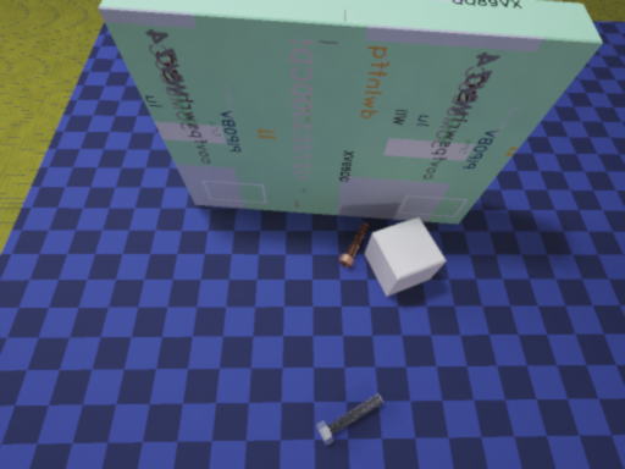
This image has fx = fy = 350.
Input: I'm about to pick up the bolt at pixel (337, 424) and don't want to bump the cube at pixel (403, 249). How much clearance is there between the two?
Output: 76 mm
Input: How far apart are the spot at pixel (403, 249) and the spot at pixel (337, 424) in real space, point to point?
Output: 133 mm
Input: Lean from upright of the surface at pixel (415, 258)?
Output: 90°
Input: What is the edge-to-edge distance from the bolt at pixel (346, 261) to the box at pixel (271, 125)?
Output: 11 mm
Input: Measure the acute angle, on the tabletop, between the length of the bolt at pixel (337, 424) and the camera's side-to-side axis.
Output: 28°
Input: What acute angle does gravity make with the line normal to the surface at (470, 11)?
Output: 0°
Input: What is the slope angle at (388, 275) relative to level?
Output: 89°
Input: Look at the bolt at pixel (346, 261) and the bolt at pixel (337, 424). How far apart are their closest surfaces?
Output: 99 mm
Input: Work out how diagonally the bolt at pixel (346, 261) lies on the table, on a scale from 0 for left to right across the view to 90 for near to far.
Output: 61°
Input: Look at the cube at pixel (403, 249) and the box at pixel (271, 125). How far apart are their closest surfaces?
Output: 20 mm
